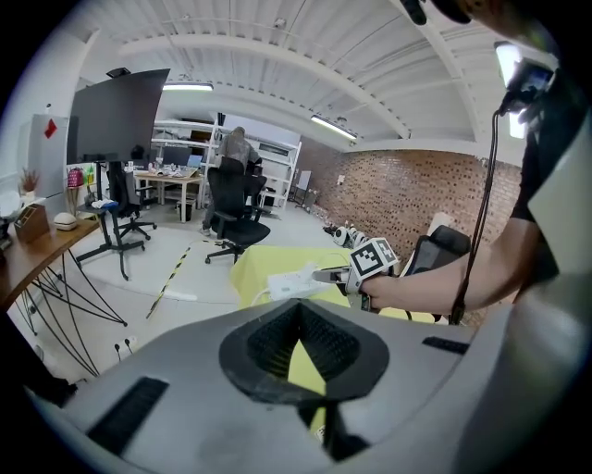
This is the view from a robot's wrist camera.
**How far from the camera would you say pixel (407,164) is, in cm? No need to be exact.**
About 222 centimetres.

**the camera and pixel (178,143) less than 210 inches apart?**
yes

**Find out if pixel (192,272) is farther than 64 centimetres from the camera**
yes

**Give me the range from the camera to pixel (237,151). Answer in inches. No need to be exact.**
Approximately 62 inches.

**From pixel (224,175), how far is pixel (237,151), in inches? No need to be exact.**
roughly 21 inches

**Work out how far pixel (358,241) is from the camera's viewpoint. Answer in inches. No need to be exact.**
It's 115 inches away.

